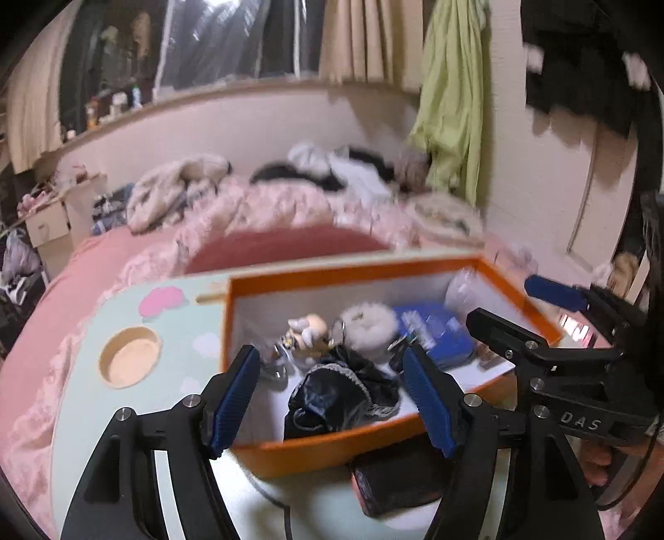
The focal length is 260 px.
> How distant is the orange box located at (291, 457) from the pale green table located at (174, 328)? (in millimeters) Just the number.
180
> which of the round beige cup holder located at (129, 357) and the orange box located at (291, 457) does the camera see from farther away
round beige cup holder
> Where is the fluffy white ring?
It is in the orange-rimmed box, next to the blue item.
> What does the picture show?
Black grippers with blue pads reach toward an orange-rimmed box of small items on a pale table, with a pink bed piled with clothes behind it.
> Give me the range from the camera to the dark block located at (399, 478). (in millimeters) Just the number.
102
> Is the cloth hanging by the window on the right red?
No, the hanging cloth is light green.
